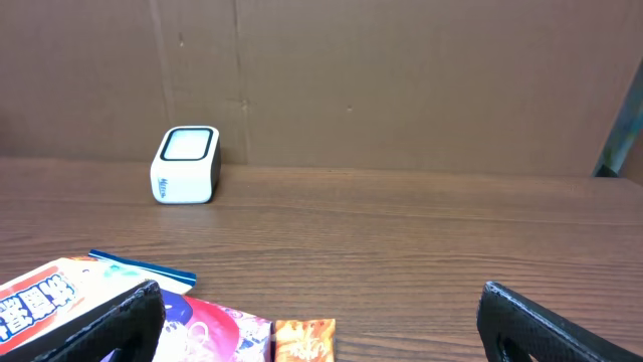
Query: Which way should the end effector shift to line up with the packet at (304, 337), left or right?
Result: left
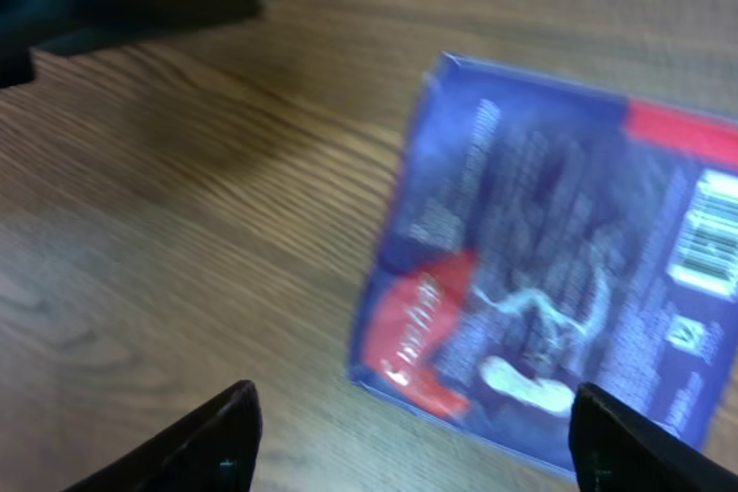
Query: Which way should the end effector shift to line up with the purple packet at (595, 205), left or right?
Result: right
